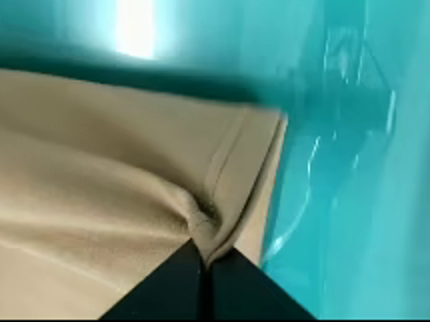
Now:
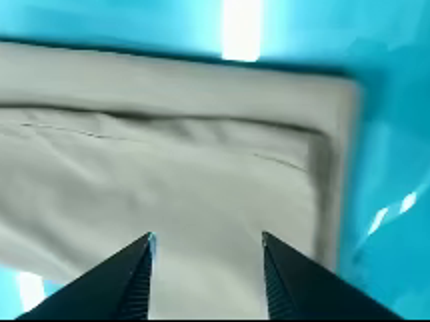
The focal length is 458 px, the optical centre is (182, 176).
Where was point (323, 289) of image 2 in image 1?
on the gripper
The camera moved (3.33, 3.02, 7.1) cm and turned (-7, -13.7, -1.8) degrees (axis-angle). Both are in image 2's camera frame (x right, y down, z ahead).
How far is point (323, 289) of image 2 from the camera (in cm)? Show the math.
Same point in image 1: it moves with the camera, so can't triangulate
Estimated depth ≈ 11.8 cm
